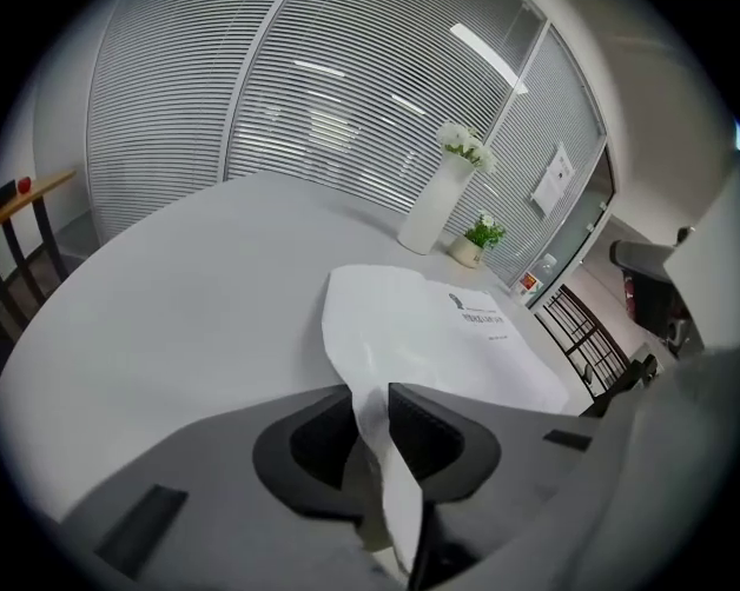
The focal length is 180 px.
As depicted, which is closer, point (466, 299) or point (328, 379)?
point (328, 379)

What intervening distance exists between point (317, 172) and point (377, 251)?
616 millimetres

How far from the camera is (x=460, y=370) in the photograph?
0.529 feet

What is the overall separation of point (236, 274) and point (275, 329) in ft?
0.269

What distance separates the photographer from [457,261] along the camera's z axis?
1.794 ft

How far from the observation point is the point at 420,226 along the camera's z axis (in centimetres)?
39.5

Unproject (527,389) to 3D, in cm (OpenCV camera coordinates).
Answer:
(21.2, 12.7, 17.5)

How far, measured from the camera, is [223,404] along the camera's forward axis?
82 millimetres

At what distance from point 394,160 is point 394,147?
58 millimetres

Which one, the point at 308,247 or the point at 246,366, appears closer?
the point at 246,366

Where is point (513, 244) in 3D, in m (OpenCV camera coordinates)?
(1.102, -0.396, 1.120)

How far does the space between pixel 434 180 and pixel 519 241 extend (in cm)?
127.8

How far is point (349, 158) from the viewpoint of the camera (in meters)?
0.658

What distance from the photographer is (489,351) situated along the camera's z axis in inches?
7.98

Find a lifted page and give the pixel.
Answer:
[395,321]

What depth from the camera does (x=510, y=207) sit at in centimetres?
91.2

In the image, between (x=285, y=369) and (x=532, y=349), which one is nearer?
(x=285, y=369)

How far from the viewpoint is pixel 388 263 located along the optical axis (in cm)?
31.6
